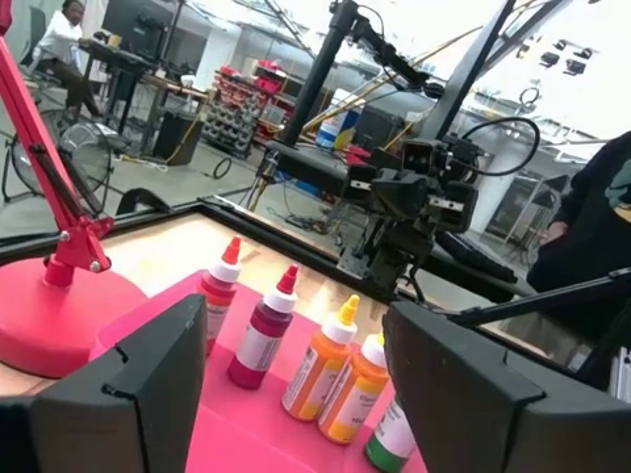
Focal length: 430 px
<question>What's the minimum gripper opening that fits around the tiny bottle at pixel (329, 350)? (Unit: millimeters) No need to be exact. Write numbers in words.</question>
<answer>Thirty-four millimetres.</answer>
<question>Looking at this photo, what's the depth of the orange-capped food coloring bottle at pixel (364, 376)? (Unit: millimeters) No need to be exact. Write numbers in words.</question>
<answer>Three hundred fifty-three millimetres.</answer>
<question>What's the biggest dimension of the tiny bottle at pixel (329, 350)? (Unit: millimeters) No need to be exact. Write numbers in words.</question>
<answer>One hundred twenty-five millimetres.</answer>
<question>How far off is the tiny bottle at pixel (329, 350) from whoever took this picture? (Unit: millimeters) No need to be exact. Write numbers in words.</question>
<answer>Three hundred sixty-three millimetres.</answer>
